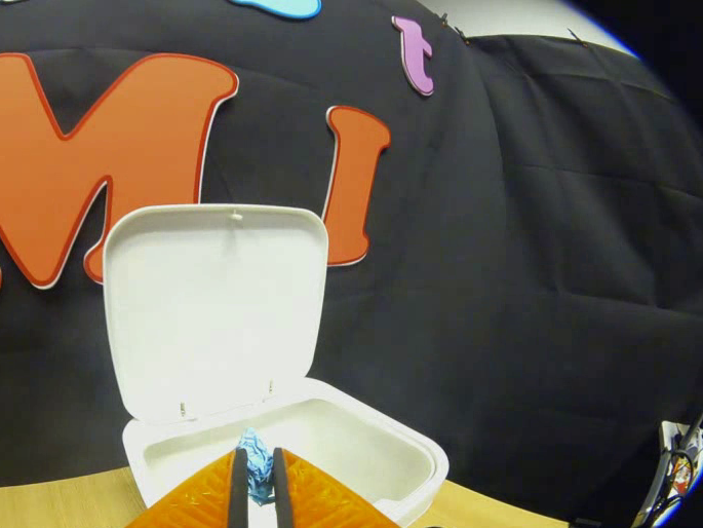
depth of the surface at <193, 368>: 23.3 cm
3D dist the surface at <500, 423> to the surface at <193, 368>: 74.6 cm
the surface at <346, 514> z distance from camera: 7.5 cm
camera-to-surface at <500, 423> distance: 66.3 cm
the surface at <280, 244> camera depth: 27.8 cm
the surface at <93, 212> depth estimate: 25.3 cm
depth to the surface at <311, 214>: 28.5 cm
